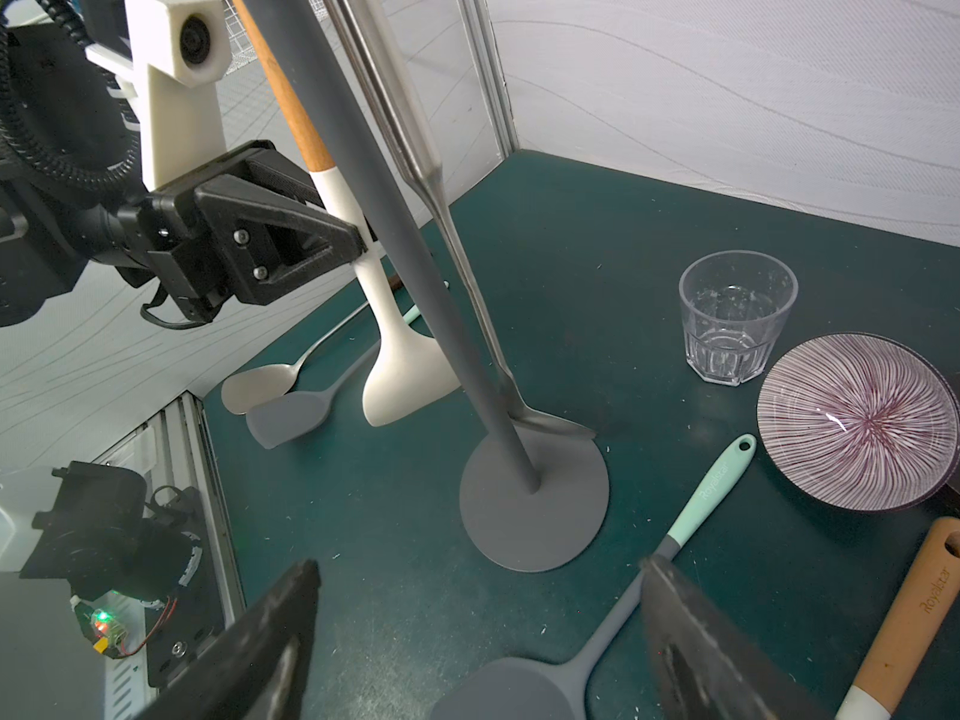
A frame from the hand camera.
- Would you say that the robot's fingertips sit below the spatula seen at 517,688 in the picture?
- No.
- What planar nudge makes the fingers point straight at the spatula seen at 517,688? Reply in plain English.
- Correction is 0.030 meters to the right and 0.246 meters down.
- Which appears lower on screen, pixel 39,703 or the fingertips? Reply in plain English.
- Pixel 39,703 is lower in the picture.
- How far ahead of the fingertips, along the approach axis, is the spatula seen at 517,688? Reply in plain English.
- 0.098 meters forward.
